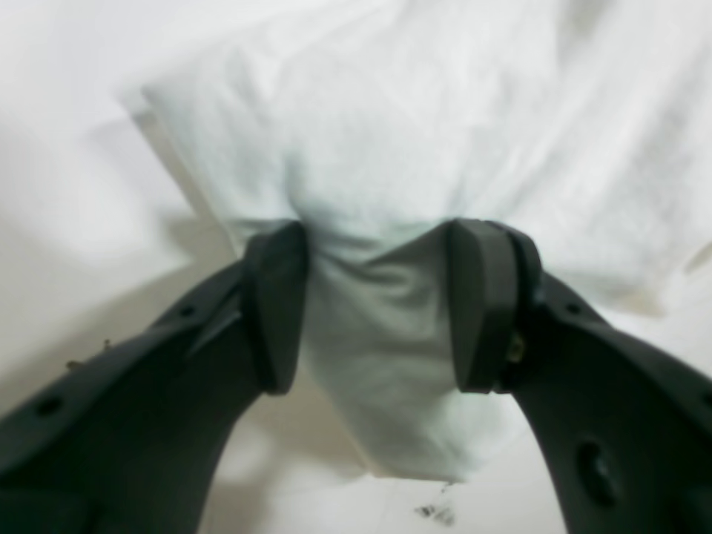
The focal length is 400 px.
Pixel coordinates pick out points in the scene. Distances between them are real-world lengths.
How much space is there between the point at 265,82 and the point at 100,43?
5.4 centimetres

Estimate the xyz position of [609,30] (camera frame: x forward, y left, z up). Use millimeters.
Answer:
(118, -78, 73)

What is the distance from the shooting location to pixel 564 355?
7.4cm

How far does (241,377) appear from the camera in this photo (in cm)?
8.9

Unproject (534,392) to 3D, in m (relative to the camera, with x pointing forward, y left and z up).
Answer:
(0.083, -0.038, -0.027)

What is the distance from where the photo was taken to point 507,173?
0.117 metres

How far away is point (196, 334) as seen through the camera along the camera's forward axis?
0.077m

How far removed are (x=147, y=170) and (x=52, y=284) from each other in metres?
0.043

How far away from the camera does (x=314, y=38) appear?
11.6 cm

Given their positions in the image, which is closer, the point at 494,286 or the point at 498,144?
the point at 494,286

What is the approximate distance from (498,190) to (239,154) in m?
0.073

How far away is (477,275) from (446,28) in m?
0.077

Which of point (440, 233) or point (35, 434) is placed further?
point (440, 233)

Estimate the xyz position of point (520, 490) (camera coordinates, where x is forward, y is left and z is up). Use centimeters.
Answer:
(13.9, -5.9, -8.0)

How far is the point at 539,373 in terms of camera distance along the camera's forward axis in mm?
81

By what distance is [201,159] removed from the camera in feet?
0.367

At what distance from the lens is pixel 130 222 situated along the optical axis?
0.407 ft

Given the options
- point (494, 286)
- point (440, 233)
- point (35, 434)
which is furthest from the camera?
point (440, 233)

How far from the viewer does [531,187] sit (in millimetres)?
118

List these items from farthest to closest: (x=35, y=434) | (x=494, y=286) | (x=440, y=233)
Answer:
1. (x=440, y=233)
2. (x=494, y=286)
3. (x=35, y=434)

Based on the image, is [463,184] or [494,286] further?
[463,184]

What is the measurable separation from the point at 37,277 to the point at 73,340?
21 millimetres

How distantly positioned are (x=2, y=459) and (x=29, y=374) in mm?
90
